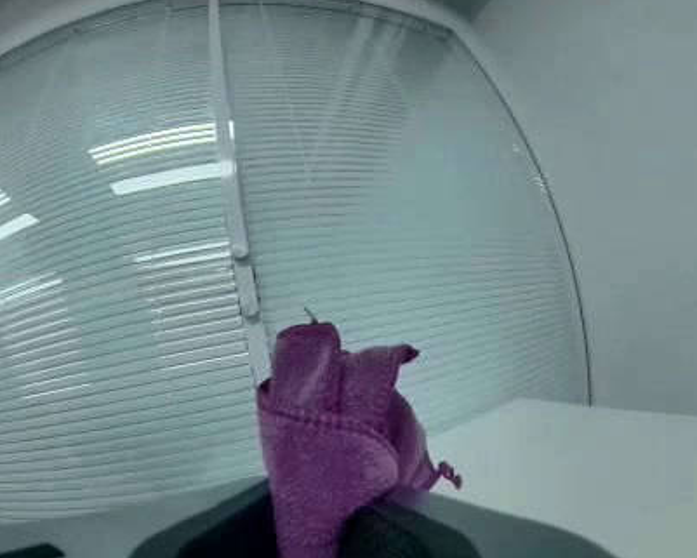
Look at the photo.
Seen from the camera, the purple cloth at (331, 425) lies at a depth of 7 centimetres.
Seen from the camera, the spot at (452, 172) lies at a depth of 75 centimetres.
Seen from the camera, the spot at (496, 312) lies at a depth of 66 centimetres.
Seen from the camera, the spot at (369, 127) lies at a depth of 69 centimetres.
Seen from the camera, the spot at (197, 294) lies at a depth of 43 centimetres.
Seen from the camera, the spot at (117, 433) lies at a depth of 30 centimetres.
